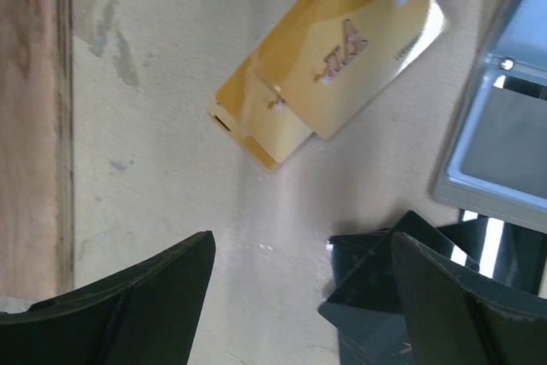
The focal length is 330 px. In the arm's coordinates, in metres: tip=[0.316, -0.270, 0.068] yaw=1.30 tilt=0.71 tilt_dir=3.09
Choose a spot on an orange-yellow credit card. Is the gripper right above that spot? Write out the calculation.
Orange-yellow credit card: pixel (352, 41)
Spot straight below the gripper: (320, 211)
Error right in the picture: about 0.018 m
Error up in the picture: about 0.095 m
Picture right, in the arm's axes = (cos(yaw), sin(yaw)) = (cos(1.30), sin(1.30)) = (0.267, 0.964)
Picture up, in the arm's axes = (-sin(yaw), cos(yaw)) = (-0.964, 0.267)
Move = error right * picture right + error up * picture up = 0.018 * (0.267, 0.964) + 0.095 * (-0.964, 0.267) = (-0.087, 0.043) m
Target = tip + move = (0.316, -0.270) + (-0.087, 0.043) = (0.229, -0.227) m
Distance to move = sqrt((-0.087)^2 + 0.043^2) = 0.097 m
Lined up (within 0.02 m)? 0.097 >= 0.02, so no
